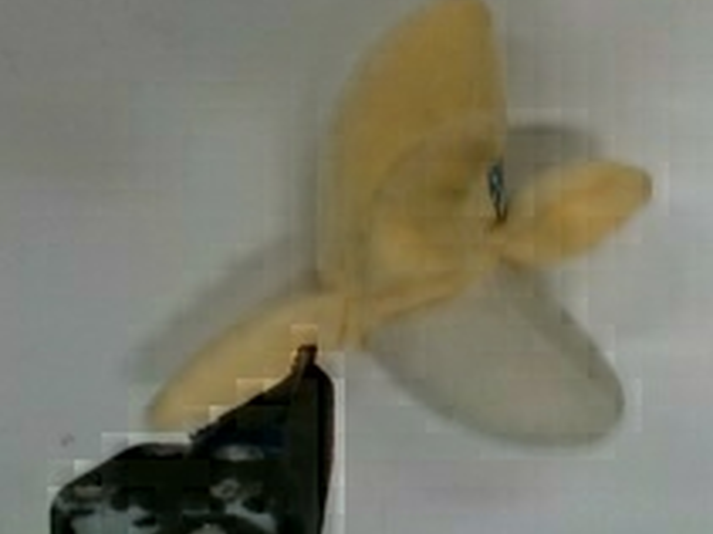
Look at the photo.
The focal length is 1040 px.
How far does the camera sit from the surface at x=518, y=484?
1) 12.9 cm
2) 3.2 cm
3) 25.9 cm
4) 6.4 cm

3

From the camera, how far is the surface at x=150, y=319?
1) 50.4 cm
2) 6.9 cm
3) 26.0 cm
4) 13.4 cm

3

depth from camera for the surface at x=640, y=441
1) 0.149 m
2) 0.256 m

2

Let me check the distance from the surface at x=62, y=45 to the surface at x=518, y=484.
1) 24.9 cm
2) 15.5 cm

2

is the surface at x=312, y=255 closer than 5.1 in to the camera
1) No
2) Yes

1

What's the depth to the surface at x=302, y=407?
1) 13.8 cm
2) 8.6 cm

1

